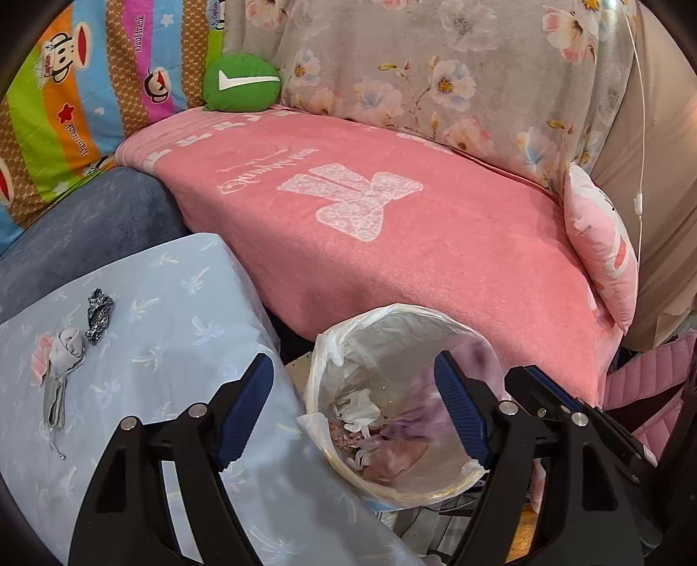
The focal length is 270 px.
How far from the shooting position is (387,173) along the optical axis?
1.882 feet

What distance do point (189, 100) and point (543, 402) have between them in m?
1.333

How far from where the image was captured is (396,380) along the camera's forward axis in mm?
429

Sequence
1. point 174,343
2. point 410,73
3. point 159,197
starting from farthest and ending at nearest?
point 410,73
point 159,197
point 174,343

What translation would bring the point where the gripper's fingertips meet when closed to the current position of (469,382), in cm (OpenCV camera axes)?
(4.3, 0.1, -4.2)

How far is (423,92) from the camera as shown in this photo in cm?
69.8

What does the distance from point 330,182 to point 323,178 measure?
0.021 meters

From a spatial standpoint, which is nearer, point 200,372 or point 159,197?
point 200,372

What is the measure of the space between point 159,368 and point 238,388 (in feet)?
0.839

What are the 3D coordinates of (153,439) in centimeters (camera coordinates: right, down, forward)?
(-6.6, 5.1, 5.8)

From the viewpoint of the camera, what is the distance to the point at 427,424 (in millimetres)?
407

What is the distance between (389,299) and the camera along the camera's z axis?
0.377m

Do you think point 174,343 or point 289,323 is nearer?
point 174,343

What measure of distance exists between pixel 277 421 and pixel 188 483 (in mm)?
220

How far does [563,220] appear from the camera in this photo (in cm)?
60.5

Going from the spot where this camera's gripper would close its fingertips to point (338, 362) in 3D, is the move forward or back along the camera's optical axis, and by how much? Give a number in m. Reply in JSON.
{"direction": "forward", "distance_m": 0.165}

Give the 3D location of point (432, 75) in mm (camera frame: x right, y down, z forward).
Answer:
(249, -671, 638)

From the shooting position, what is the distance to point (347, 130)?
0.763 meters

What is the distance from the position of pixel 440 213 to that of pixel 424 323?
0.796 feet

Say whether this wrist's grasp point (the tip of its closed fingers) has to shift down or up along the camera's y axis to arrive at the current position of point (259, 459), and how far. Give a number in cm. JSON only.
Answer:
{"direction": "down", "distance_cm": 13.6}

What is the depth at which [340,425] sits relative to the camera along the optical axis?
1.352 feet

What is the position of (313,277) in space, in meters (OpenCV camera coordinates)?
(-0.066, -0.012, 0.425)

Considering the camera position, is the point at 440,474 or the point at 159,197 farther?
the point at 159,197

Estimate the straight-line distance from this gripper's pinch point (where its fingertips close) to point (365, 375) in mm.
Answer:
332

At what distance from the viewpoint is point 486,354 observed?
1.051 ft

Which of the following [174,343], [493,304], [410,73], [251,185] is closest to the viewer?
[174,343]

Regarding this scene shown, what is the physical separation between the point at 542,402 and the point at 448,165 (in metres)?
0.722
